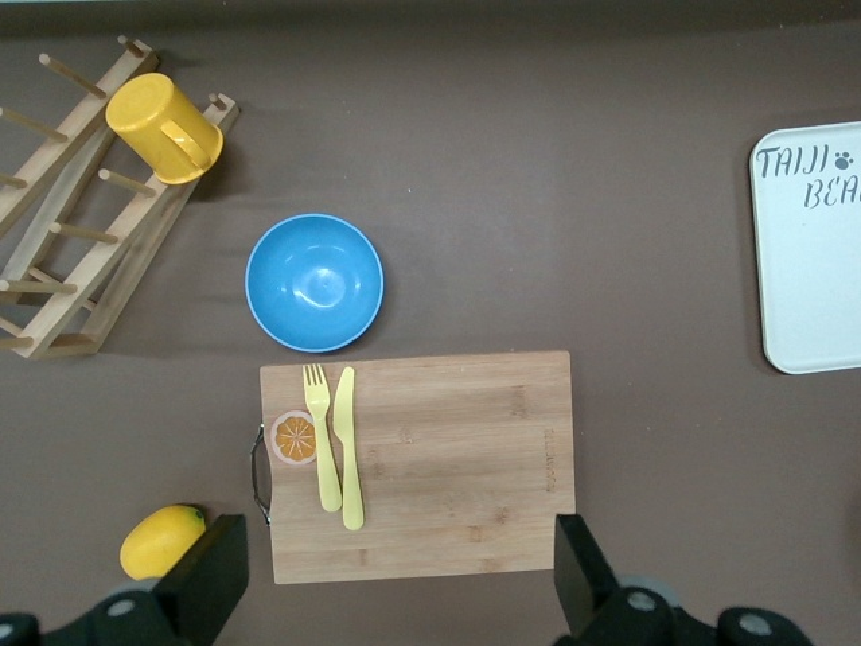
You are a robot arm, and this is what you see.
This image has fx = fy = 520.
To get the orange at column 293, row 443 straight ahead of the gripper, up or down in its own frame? down
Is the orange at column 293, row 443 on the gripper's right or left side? left
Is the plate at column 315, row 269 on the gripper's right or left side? left
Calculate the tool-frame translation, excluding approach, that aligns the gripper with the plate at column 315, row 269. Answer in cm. 11.6 cm left; 9.0 cm up
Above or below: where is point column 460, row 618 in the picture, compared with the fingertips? below
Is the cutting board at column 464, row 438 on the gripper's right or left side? right
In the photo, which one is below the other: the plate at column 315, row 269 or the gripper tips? the gripper tips
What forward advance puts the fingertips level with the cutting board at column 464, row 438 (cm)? 38.7 cm
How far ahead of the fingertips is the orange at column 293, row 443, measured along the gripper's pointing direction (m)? 0.382 m
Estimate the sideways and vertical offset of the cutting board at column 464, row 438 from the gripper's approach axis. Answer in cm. 4.2 cm right; 8.9 cm down
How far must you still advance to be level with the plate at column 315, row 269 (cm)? 39.5 cm
